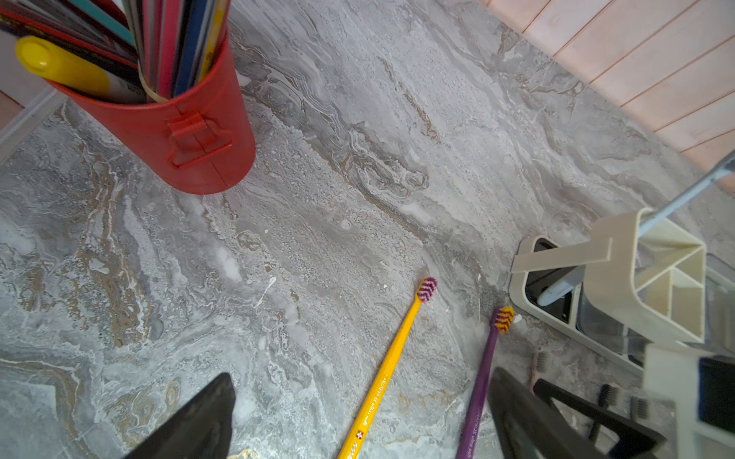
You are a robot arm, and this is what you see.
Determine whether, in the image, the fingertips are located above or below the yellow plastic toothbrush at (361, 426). Above.
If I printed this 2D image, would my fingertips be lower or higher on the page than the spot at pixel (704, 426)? Higher.
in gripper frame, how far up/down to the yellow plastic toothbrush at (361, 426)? Down by 0.147 m.
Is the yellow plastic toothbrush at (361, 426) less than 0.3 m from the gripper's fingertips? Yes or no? Yes.
